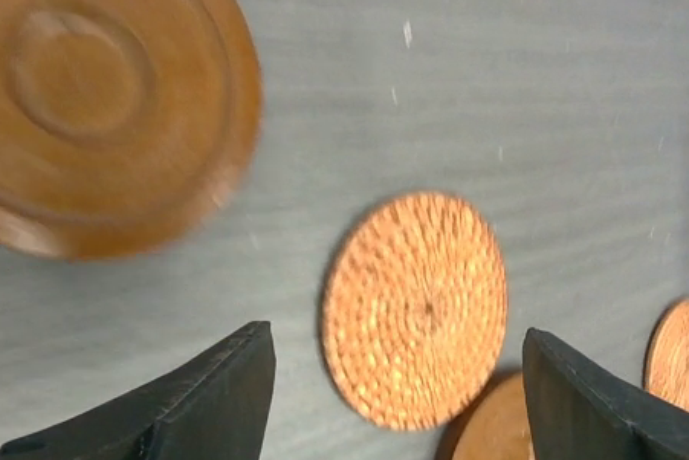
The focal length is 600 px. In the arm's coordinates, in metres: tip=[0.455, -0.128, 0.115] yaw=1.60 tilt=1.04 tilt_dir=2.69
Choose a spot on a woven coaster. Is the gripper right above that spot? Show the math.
Woven coaster: pixel (414, 309)
Spot straight below the gripper: (244, 311)
Offset right in the image ≈ 0.077 m
Offset up in the image ≈ -0.001 m
Image right, in the arm's axes = (cos(yaw), sin(yaw)) = (cos(1.60), sin(1.60)) = (-0.029, 1.000)
Image up, in the arm's axes = (-sin(yaw), cos(yaw)) = (-1.000, -0.029)
Move = offset right * image right + offset up * image up = 0.077 * (-0.029, 1.000) + (-0.001) * (-1.000, -0.029) = (-0.001, 0.077) m
Target = tip + move = (0.455, -0.128) + (-0.001, 0.077) = (0.454, -0.051) m
Distance to move = sqrt((-0.001)^2 + 0.077^2) = 0.077 m
Lined up (within 0.02 m)? 0.077 >= 0.02, so no
